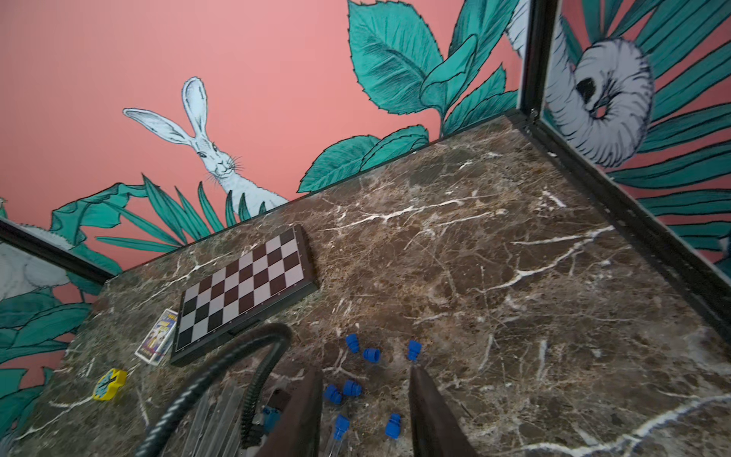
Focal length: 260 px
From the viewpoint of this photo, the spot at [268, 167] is sixty centimetres away.
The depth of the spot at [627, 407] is twenty-four centimetres.
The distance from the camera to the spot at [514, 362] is twenty-nine centimetres.
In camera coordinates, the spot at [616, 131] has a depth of thirty-nine centimetres.
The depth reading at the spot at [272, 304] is forty-three centimetres.
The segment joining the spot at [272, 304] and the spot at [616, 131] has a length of fifty-nine centimetres.
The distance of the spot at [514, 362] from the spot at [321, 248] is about thirty-five centimetres.
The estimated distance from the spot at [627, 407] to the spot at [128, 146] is eighty-five centimetres.
